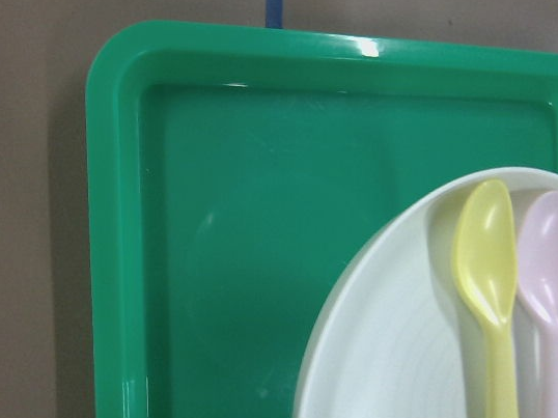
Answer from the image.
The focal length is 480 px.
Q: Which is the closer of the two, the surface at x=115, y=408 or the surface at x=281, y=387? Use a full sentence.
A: Depth-wise, of the surface at x=115, y=408 and the surface at x=281, y=387, the nearer is the surface at x=115, y=408.
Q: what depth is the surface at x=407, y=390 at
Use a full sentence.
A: From the viewpoint of this photo, the surface at x=407, y=390 is 18.4 cm away.
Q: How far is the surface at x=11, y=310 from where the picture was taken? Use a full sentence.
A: The camera sees the surface at x=11, y=310 at a depth of 24.1 cm.
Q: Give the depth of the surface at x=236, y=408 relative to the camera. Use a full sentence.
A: In this image, the depth of the surface at x=236, y=408 is roughly 26.8 cm.
